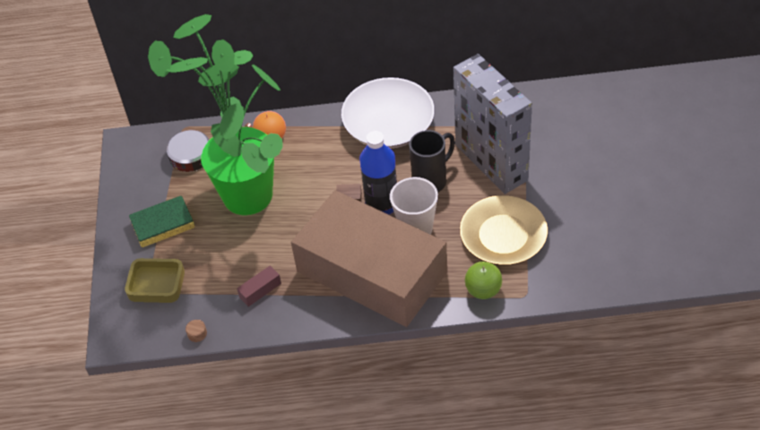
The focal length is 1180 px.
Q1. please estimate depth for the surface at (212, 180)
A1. 2.15 meters

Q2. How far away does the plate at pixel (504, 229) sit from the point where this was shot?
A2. 2.16 meters

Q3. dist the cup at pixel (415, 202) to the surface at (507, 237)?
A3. 0.18 meters

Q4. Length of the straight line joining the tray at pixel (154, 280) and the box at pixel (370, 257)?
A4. 0.41 meters

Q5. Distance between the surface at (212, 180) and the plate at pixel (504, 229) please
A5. 0.54 meters

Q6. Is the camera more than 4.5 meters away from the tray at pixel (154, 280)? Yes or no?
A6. No

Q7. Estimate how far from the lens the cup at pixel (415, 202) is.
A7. 2.16 meters

